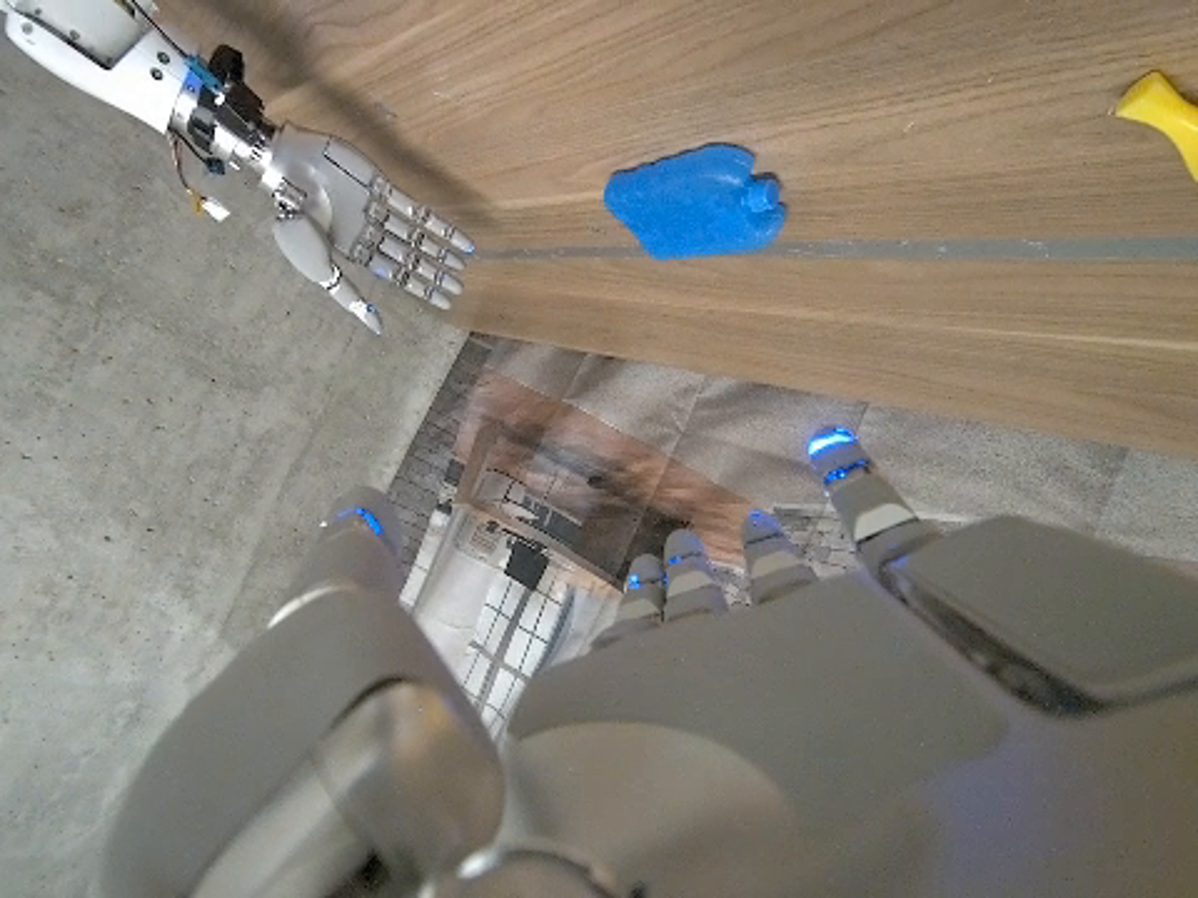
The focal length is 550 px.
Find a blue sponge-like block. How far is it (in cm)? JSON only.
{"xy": [690, 200], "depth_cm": 41.8}
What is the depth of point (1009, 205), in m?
0.328
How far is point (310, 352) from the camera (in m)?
1.036
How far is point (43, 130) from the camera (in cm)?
73.8
